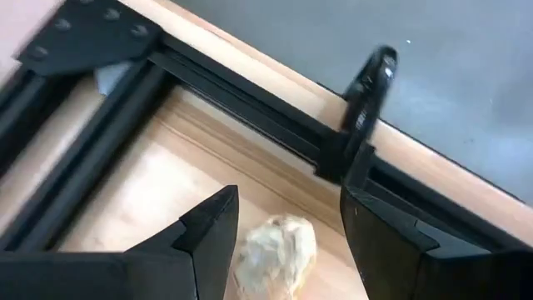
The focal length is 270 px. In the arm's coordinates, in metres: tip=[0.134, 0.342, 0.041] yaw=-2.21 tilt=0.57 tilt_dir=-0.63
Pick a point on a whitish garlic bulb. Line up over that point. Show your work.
Whitish garlic bulb: pixel (291, 238)
Where the gripper would land: (286, 204)
Error right in the picture: about 0.002 m
Error up in the picture: about -0.019 m
Picture right, in the arm's axes = (cos(yaw), sin(yaw)) = (cos(-2.21), sin(-2.21)) = (-0.597, -0.803)
Picture up, in the arm's axes = (-sin(yaw), cos(yaw)) = (0.803, -0.597)
Move = error right * picture right + error up * picture up = 0.002 * (-0.597, -0.803) + (-0.019) * (0.803, -0.597) = (-0.016, 0.010) m
New position = tip + move = (0.134, 0.342) + (-0.016, 0.010) = (0.118, 0.352) m
Length of the move = sqrt((-0.016)^2 + 0.010^2) = 0.019 m
Lined up before moving (within 0.02 m)? 0.019 < 0.02, so yes
